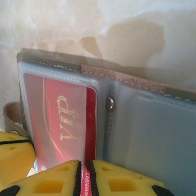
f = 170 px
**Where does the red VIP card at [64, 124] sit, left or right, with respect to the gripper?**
left

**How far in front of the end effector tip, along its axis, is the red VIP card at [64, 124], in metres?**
0.013

